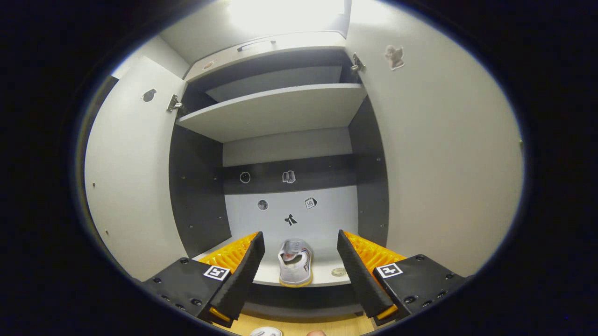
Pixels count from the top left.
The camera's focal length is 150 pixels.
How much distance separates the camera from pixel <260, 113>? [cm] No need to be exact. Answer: 32 cm or so.
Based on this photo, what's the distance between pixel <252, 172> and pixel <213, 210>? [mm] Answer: That's roughly 194 mm.
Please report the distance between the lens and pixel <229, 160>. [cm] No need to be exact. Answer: Around 47 cm.
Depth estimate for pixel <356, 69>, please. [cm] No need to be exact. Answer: Looks like 21 cm.
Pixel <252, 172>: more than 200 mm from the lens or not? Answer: Yep
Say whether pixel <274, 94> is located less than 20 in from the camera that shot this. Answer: Yep
